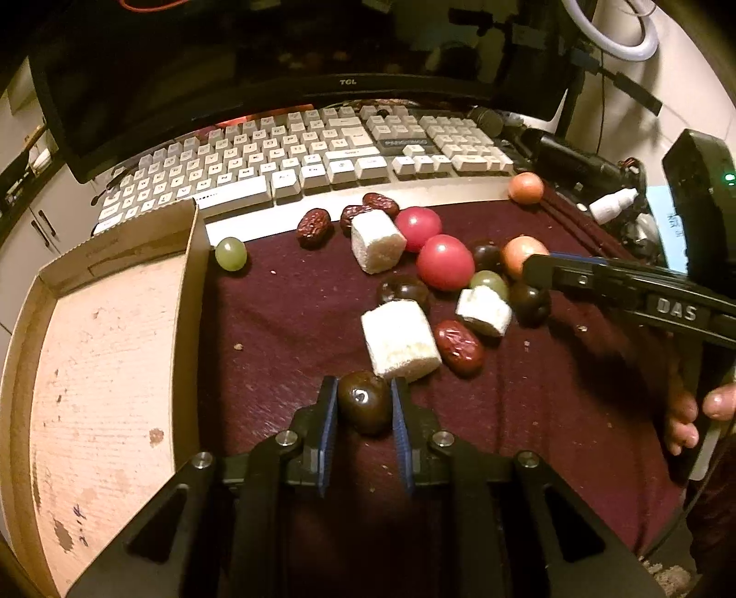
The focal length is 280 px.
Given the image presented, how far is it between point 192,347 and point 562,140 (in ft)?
1.332

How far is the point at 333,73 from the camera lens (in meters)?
0.227

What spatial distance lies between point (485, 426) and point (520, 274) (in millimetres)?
94

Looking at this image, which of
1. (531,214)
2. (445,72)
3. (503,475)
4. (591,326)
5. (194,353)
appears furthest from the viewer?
(445,72)

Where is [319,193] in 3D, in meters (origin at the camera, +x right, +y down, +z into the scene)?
(-0.037, -0.095, 0.213)

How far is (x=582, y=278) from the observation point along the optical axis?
11.1 centimetres

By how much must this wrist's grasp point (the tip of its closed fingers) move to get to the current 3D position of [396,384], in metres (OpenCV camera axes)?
(0.013, -0.006, -0.020)

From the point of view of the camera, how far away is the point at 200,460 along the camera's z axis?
0.063m

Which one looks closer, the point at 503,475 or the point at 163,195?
the point at 503,475

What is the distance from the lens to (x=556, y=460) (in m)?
0.109

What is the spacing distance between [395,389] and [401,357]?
1.5 cm

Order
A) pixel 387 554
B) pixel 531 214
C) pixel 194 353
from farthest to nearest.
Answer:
pixel 531 214 → pixel 194 353 → pixel 387 554

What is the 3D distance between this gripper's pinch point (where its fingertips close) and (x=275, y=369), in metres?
0.046

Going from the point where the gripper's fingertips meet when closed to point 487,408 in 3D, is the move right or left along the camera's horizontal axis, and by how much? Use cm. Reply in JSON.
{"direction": "right", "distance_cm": 6.2}

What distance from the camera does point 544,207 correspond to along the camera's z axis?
232 mm

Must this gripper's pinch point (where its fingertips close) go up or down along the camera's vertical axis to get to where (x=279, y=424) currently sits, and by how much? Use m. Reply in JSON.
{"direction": "down", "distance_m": 0.018}

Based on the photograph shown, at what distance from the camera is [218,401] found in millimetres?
125

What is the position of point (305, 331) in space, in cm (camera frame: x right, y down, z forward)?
(-3.2, 1.1, 15.0)

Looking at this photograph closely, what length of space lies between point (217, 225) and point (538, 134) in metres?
0.355

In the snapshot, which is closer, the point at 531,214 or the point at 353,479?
the point at 353,479

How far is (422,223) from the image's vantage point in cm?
16.8

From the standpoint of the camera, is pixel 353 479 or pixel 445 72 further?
pixel 445 72

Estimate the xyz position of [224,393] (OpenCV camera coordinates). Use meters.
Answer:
(-0.072, 0.042, 0.128)

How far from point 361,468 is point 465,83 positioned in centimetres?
42.0

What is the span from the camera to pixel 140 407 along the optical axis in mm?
112

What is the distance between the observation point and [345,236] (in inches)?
7.60
